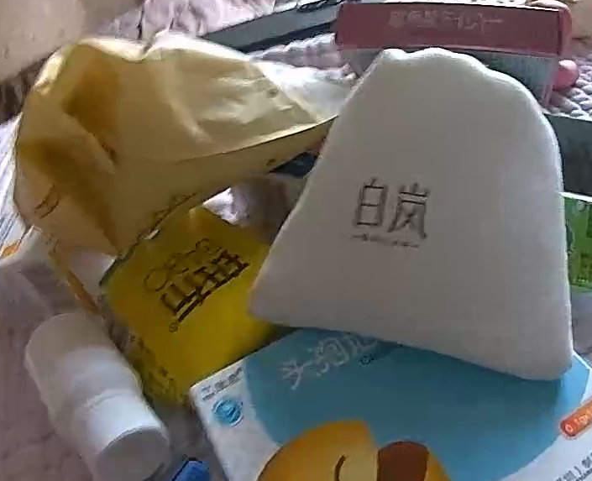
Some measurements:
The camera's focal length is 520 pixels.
white pouch position in the image ... 432,222
the yellow crumpled bag at 146,144 observed depth ... 13.9 centimeters
white bottle pixel ... 96,398
